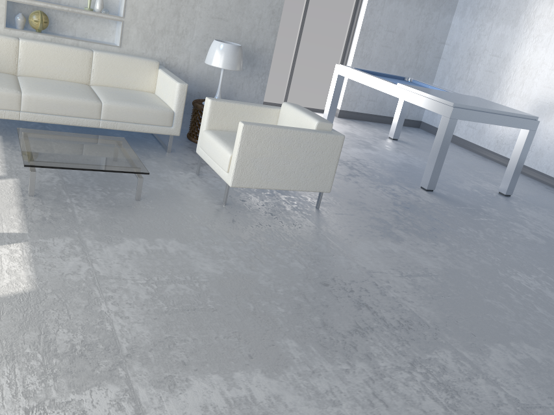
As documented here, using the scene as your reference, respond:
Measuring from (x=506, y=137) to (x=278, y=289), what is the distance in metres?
5.70

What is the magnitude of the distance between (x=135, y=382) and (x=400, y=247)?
7.64 ft

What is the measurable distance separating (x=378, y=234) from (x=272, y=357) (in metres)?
1.89

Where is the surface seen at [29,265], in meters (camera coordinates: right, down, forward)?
(-1.14, 0.27, 2.65)

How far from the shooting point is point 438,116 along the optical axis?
344 inches

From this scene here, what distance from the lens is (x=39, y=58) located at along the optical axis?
4662 mm

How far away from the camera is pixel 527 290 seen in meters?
3.69

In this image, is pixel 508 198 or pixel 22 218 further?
pixel 508 198

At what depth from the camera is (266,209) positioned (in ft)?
13.3

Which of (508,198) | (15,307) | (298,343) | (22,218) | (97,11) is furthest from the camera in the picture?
(508,198)

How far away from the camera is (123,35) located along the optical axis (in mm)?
5097

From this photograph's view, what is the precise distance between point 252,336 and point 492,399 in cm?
106

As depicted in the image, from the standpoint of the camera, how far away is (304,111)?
424 cm

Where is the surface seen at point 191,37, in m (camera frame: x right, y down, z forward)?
(-0.79, -1.58, 5.36)

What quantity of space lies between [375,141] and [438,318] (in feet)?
14.6

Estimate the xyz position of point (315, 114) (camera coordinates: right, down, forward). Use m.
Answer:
(0.28, -0.68, 4.22)

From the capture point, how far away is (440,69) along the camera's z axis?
874 cm

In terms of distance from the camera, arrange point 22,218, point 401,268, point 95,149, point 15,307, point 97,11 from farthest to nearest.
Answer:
point 97,11
point 95,149
point 401,268
point 22,218
point 15,307

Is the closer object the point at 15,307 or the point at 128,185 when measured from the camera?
the point at 15,307

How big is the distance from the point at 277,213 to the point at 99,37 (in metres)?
2.56

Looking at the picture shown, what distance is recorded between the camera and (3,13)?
464cm

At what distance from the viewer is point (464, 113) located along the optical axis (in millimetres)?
5295
